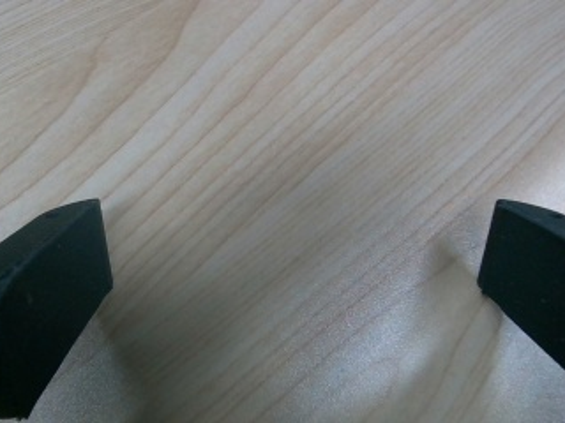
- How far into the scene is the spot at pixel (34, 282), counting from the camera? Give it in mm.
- 61 millimeters.
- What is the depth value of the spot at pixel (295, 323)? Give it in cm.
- 10.1 centimeters.
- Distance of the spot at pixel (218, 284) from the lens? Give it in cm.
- 10.3 centimeters.
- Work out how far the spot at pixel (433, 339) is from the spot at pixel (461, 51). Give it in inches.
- 4.1 inches.
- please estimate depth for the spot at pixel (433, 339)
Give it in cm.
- 10.2 centimeters.
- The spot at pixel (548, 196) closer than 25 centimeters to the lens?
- Yes.
